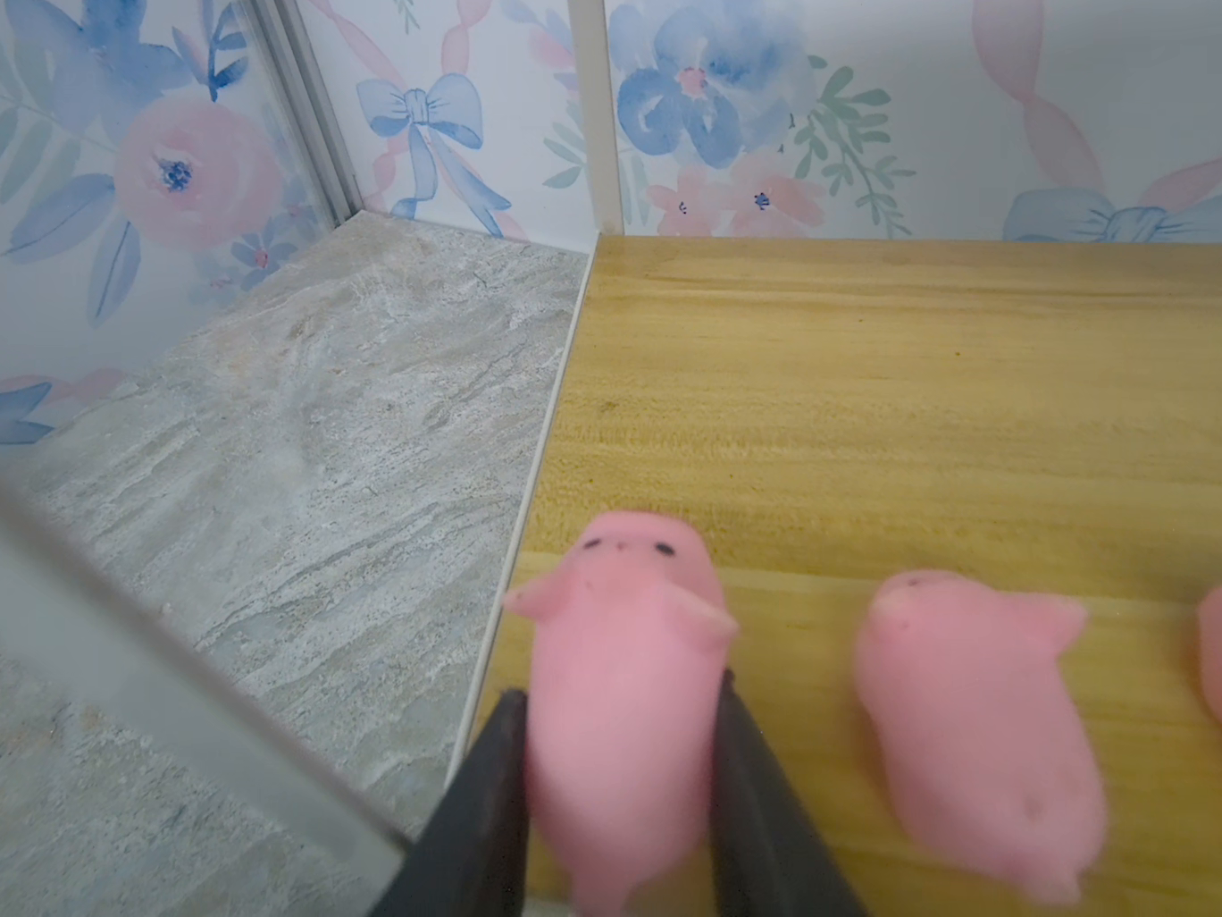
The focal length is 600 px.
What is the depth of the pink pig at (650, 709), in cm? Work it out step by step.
Actual size ≈ 2.6 cm
Opposite edges: (527, 724), (717, 702)
Size in the image = sqrt((717 - 527)^2 + (724 - 702)^2) = 191 px
Depth = focal length * actual size / size in the image = 600 * 2.6 / 191 = 8.2 cm
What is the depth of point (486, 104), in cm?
53.1
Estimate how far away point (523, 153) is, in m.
0.54
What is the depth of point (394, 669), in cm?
28.9
